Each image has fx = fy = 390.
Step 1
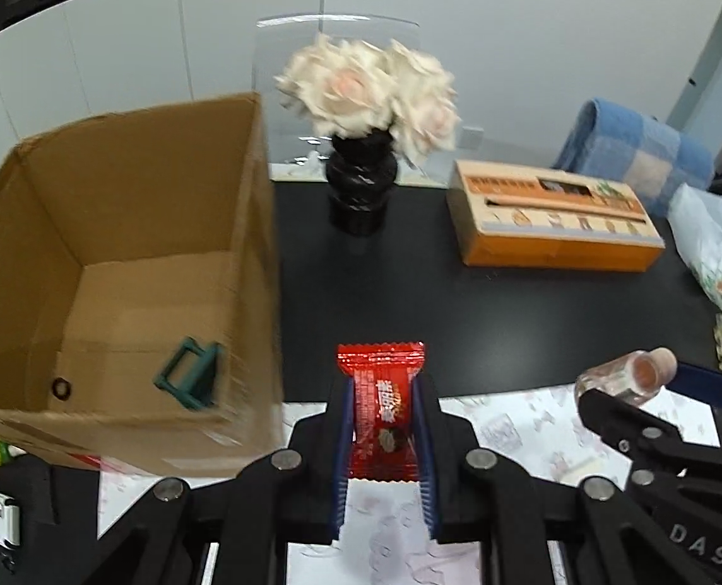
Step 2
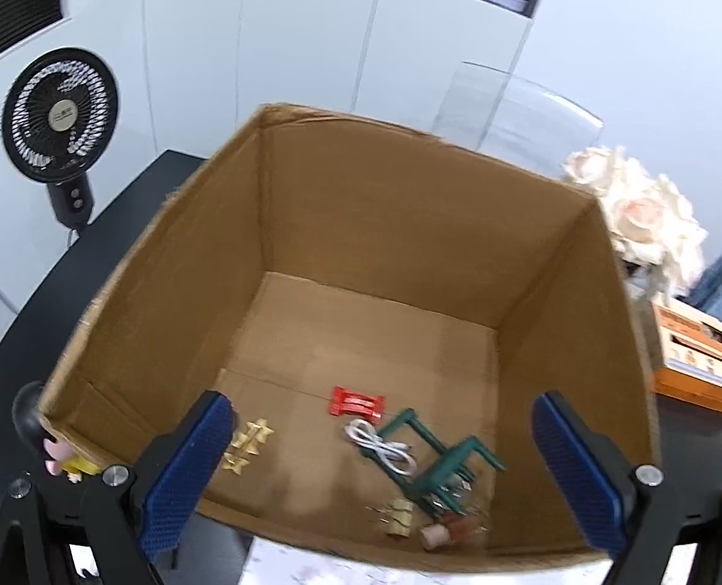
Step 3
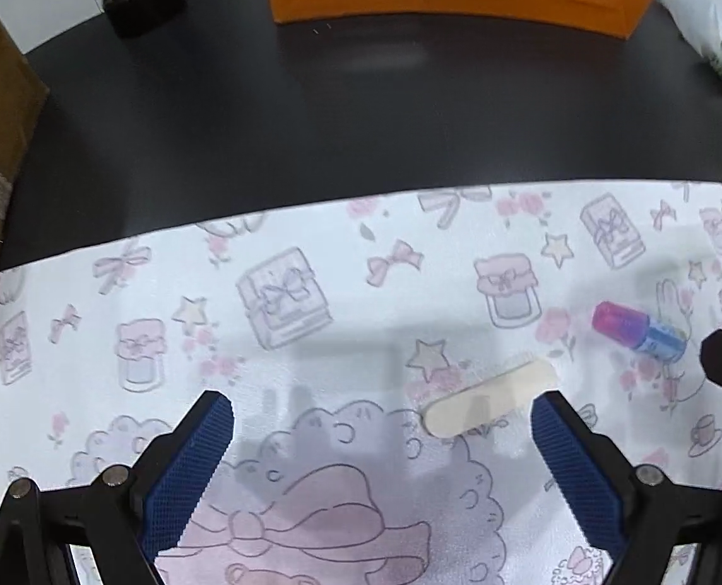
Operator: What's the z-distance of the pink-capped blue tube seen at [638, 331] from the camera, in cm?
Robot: 15.5
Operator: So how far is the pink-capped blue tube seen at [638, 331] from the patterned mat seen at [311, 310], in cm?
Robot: 16.0
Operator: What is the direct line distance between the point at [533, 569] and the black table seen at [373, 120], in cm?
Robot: 25.6
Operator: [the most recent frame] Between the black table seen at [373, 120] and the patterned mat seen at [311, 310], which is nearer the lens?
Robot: patterned mat
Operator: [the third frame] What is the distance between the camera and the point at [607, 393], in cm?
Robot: 16.1
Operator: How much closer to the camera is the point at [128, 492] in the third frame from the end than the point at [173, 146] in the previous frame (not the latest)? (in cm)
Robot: 111.1
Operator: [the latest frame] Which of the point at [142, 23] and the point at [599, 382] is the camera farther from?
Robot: point at [142, 23]
